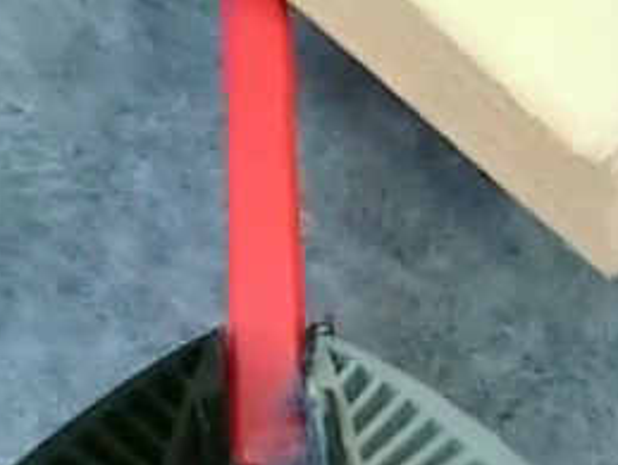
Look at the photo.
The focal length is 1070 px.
1. Can you tell how far pixel <204, 115> is from the camera? Round it.
~17 cm
2. How far does the camera sit from pixel <523, 213>? Round it.
~17 cm
3. Pixel <552, 370> is how far from the camera? Round it.
~18 cm
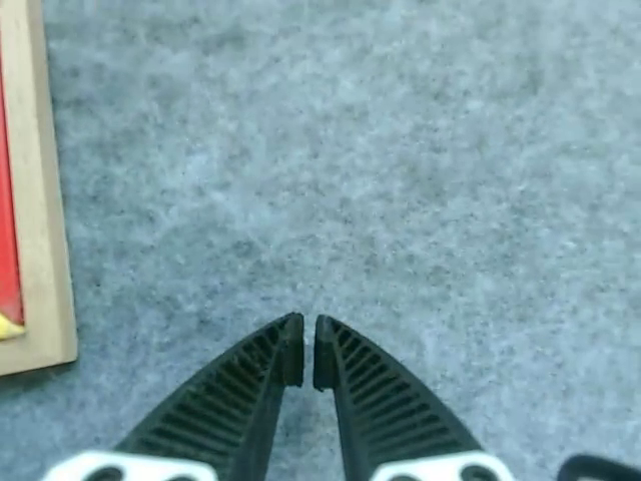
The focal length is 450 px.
4. Can you tell how far pixel <312, 104> is from the camera? Round it.
~14 cm
5. How far does the camera sit from pixel <102, 251>? Round it.
~14 cm
6. Pixel <454, 291> is how far from the camera? Round it.
~14 cm
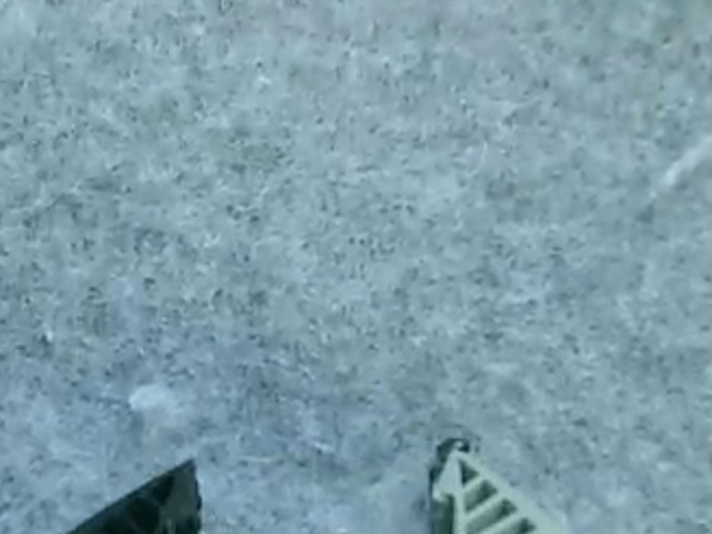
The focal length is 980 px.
7. Can you tell how far pixel <600, 40> is from the camera? Round it.
~15 cm
8. How far does the camera sit from pixel <380, 300>? Round it.
~15 cm
9. Pixel <64, 515> is how far from the camera? Round it.
~14 cm
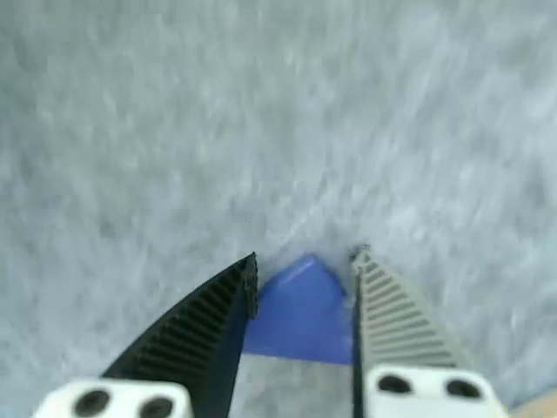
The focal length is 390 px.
10. Can you tell how far pixel <411, 394> is from the camera? Round it.
~7 cm
11. How far does the camera sit from pixel <518, 141>? Round it.
~10 cm
12. Pixel <157, 173> is how far from the camera? Round it.
~11 cm
